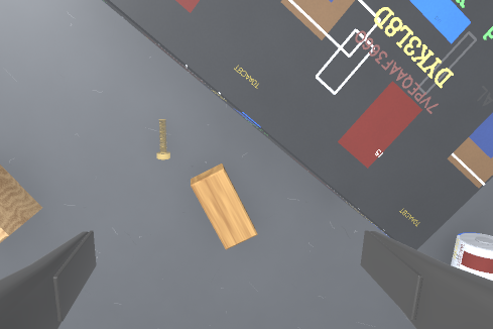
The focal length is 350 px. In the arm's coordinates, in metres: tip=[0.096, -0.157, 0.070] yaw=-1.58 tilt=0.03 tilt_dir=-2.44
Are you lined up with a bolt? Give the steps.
Bolt: pixel (162, 138)
Where the gripper would land: (211, 164)
Gap right in the image ≈ -0.033 m
Gap up in the image ≈ 0.020 m
Image right, in the arm's axes = (cos(yaw), sin(yaw)) = (cos(-1.58), sin(-1.58)) = (-0.009, -1.000)
Image up, in the arm's axes = (-sin(yaw), cos(yaw)) = (1.000, -0.009)
Move = gap right × image right + gap up × image up = -0.033 × (-0.009, -1.000) + 0.020 × (1.000, -0.009) = (0.020, 0.033) m
Target = tip + move = (0.096, -0.157) + (0.020, 0.033) = (0.116, -0.124) m
Length of the move = √(0.020² + 0.033²) = 0.039 m
Lined up (within 0.02 m)? 0.039 ≥ 0.02, so no
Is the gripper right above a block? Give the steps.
Block: pixel (223, 206)
Where the gripper would land: (211, 164)
Gap right in the image ≈ 0.007 m
Gap up in the image ≈ -0.026 m
Image right, in the arm's axes = (cos(yaw), sin(yaw)) = (cos(-1.58), sin(-1.58)) = (-0.009, -1.000)
Image up, in the arm's axes = (-sin(yaw), cos(yaw)) = (1.000, -0.009)
Move = gap right × image right + gap up × image up = 0.007 × (-0.009, -1.000) + (-0.026) × (1.000, -0.009) = (-0.026, -0.007) m
Target = tip + move = (0.096, -0.157) + (-0.026, -0.007) = (0.070, -0.164) m
Length of the move = √((-0.026)² + (-0.007)²) = 0.027 m
Lined up (within 0.02 m)? 0.027 ≥ 0.02, so no
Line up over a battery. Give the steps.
Battery: pixel (483, 255)
Where the gripper would land: (211, 164)
Gap right in the image ≈ 0.190 m
Gap up in the image ≈ -0.059 m
Image right, in the arm's axes = (cos(yaw), sin(yaw)) = (cos(-1.58), sin(-1.58)) = (-0.009, -1.000)
Image up, in the arm's axes = (-sin(yaw), cos(yaw)) = (1.000, -0.009)
Move = gap right × image right + gap up × image up = 0.190 × (-0.009, -1.000) + (-0.059) × (1.000, -0.009) = (-0.061, -0.189) m
Target = tip + move = (0.096, -0.157) + (-0.061, -0.189) = (0.035, -0.346) m
Length of the move = √((-0.061)² + (-0.189)²) = 0.199 m
Already lined up (within 0.02 m)? 0.199 ≥ 0.02, so no
